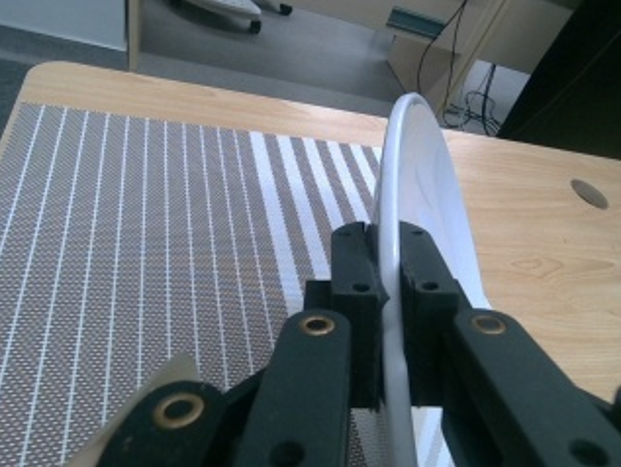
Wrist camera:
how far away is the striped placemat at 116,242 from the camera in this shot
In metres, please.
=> 0.24 meters
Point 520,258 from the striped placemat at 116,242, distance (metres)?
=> 0.30 meters
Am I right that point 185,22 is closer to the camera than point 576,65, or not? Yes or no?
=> No
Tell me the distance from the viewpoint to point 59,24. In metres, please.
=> 1.23 meters
